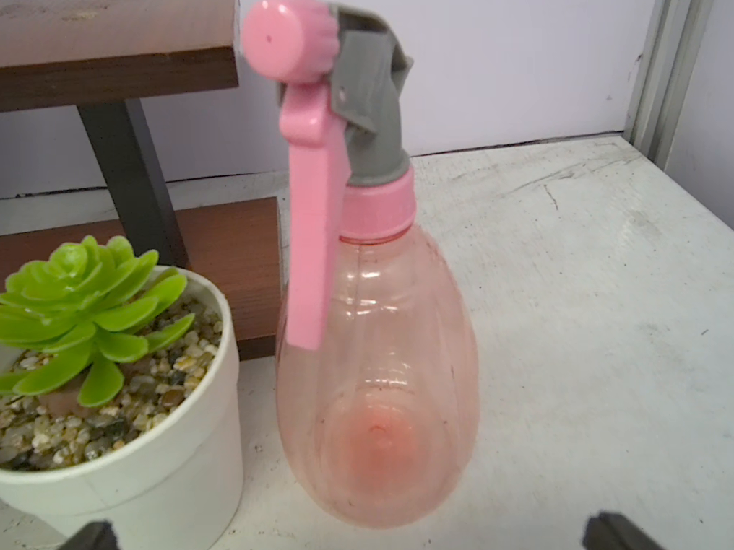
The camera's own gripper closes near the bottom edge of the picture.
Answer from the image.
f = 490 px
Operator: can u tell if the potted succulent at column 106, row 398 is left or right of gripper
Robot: Left.
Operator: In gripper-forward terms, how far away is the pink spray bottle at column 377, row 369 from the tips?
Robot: 6.9 centimeters.
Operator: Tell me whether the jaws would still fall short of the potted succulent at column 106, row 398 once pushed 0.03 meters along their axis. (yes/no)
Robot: Yes.
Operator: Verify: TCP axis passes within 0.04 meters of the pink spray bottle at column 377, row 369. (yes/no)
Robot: Yes.
